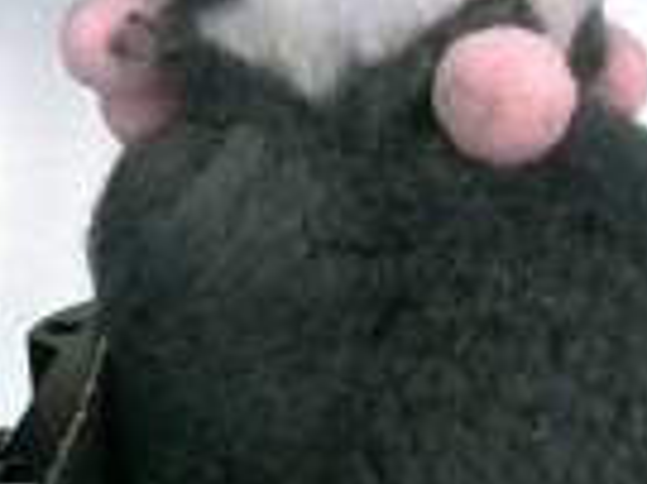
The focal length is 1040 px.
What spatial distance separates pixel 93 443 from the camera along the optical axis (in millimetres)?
70

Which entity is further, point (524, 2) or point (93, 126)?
point (93, 126)

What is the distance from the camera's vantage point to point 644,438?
66 mm

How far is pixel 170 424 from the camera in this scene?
0.224ft

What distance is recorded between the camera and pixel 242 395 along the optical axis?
0.07 metres

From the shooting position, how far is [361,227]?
2.65 inches

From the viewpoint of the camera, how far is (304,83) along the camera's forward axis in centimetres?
7.2

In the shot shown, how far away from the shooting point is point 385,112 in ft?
0.23

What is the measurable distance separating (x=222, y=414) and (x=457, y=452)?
1.5cm

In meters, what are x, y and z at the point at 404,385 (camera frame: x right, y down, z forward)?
(0.005, 0.009, 0.063)

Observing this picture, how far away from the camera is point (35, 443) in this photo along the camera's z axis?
68 millimetres

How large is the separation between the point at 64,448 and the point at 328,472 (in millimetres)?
17

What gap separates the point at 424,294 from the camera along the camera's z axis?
6.5 cm

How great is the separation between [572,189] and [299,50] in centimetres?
2.0

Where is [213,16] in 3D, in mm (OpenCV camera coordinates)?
(-8, -15, 73)

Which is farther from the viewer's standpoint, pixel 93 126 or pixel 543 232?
pixel 93 126

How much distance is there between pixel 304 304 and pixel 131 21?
0.03 m

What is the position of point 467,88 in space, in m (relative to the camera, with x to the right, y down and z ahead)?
(0.009, -0.009, 0.066)
